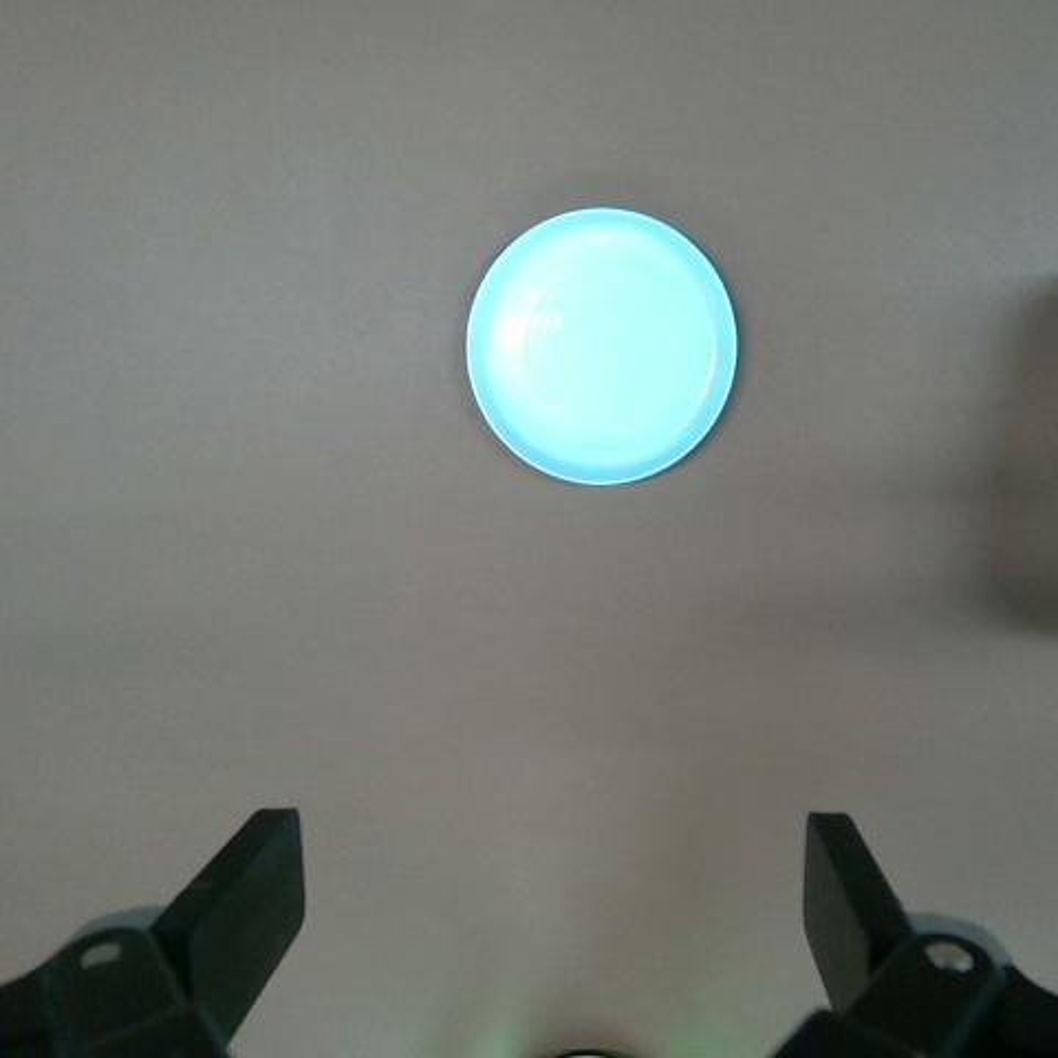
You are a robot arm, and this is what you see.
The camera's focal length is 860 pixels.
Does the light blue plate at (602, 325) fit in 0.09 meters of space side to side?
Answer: No.
